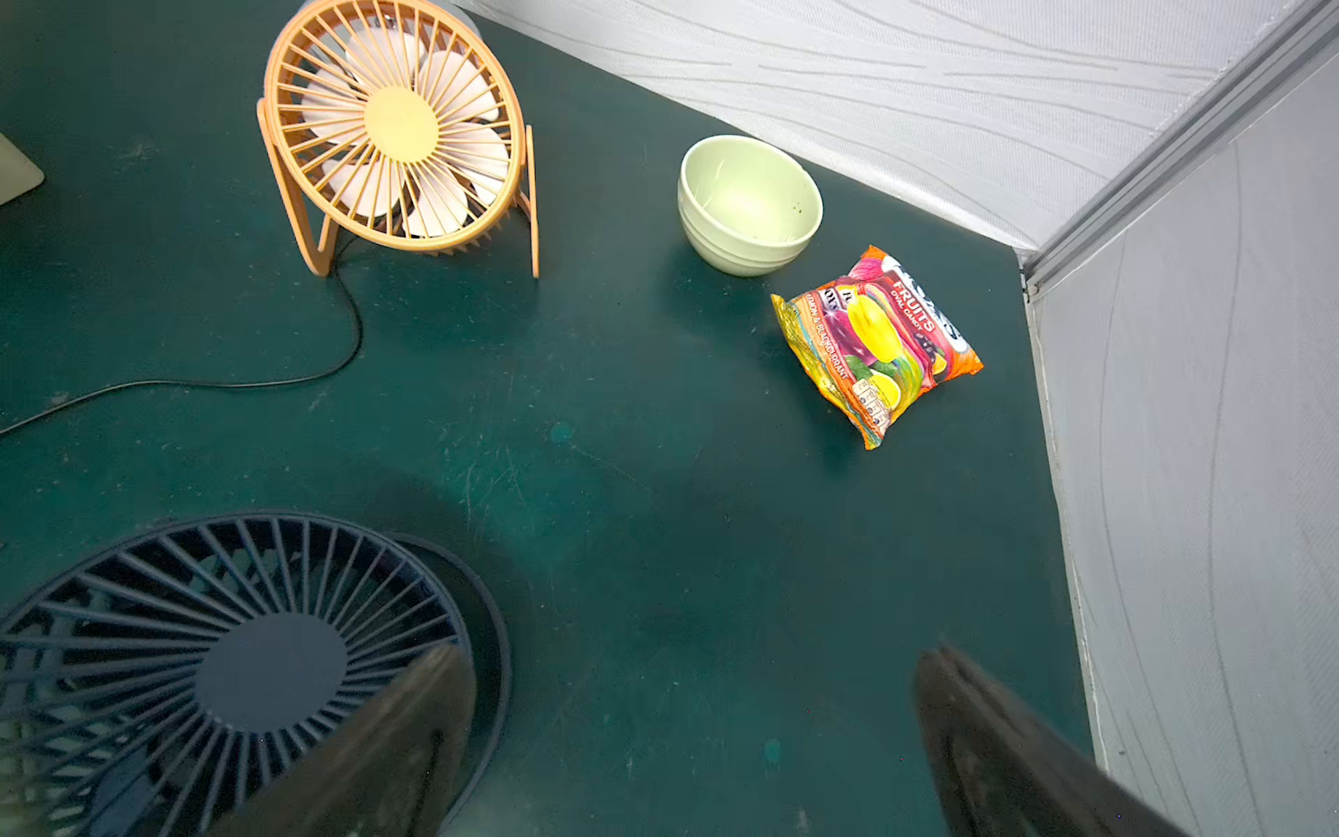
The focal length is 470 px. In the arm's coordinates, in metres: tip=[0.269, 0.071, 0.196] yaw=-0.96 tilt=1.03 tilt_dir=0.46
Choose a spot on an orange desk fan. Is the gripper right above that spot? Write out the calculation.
Orange desk fan: pixel (396, 127)
Spot straight below the gripper: (602, 701)
Offset right in the image ≈ -0.158 m
Offset up in the image ≈ 0.269 m
Image right, in the arm's axes = (cos(yaw), sin(yaw)) = (cos(-0.96), sin(-0.96)) = (0.574, -0.819)
Image up, in the arm's axes = (-sin(yaw), cos(yaw)) = (0.819, 0.574)
Move = offset right × image right + offset up × image up = -0.158 × (0.574, -0.819) + 0.269 × (0.819, 0.574) = (0.130, 0.284) m
Goal = tip + move = (0.269, 0.071) + (0.130, 0.284) = (0.399, 0.355) m
Distance to move = √(0.130² + 0.284²) = 0.312 m
Lined up (within 0.02 m)? 0.312 ≥ 0.02, so no
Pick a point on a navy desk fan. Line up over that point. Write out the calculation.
Navy desk fan: pixel (217, 666)
Spot straight below the gripper: (602, 701)
Offset right in the image ≈ -0.129 m
Offset up in the image ≈ 0.005 m
Image right, in the arm's axes = (cos(yaw), sin(yaw)) = (cos(-0.96), sin(-0.96)) = (0.574, -0.819)
Image up, in the arm's axes = (-sin(yaw), cos(yaw)) = (0.819, 0.574)
Move = offset right × image right + offset up × image up = -0.129 × (0.574, -0.819) + 0.005 × (0.819, 0.574) = (-0.070, 0.109) m
Goal = tip + move = (0.269, 0.071) + (-0.070, 0.109) = (0.199, 0.180) m
Distance to move = √((-0.070)² + 0.109²) = 0.130 m
Already lined up (within 0.02 m)? 0.130 ≥ 0.02, so no
